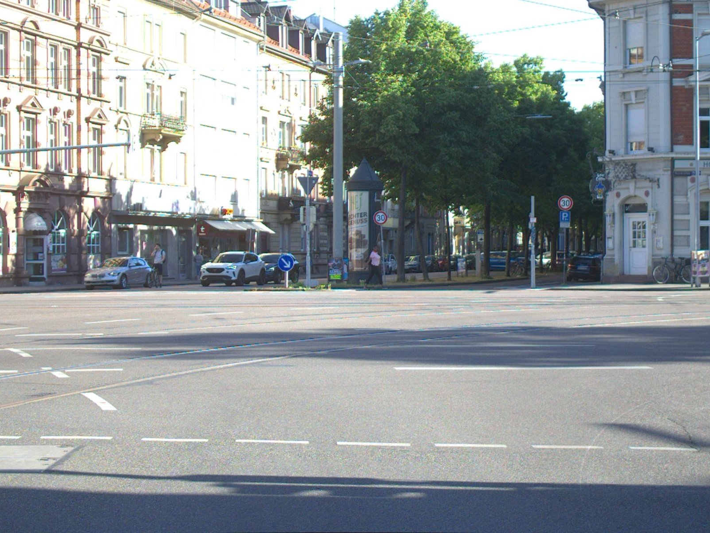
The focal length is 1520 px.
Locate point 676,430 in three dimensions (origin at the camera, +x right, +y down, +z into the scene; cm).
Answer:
(256, 129, 1212)

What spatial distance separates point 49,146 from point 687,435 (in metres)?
48.6

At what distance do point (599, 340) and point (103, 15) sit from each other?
56453 mm

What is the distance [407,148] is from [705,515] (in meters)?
59.4

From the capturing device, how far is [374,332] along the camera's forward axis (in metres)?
23.0

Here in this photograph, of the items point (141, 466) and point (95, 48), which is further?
point (95, 48)

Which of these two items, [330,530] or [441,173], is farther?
[441,173]

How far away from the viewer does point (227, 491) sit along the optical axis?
8932mm

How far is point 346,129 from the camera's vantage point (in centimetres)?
6835

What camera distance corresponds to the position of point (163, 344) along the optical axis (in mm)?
20281

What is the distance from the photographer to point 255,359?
18085 mm

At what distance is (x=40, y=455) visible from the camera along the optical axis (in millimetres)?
10062

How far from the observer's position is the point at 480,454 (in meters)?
10.6

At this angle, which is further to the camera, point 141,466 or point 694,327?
point 694,327

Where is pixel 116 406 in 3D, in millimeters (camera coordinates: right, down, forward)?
(-2043, 1191, 13032)

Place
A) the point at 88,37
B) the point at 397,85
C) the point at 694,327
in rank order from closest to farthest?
1. the point at 694,327
2. the point at 397,85
3. the point at 88,37

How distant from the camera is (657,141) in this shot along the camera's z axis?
64.3m

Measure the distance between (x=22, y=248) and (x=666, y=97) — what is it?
28.5 meters

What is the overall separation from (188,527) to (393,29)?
61.6m

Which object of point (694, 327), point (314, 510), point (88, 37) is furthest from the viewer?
point (88, 37)

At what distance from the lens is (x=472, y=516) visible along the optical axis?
8.27 m

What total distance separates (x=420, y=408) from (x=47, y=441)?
12.4 feet

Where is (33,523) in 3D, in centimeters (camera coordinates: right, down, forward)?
(-166, 132, 782)
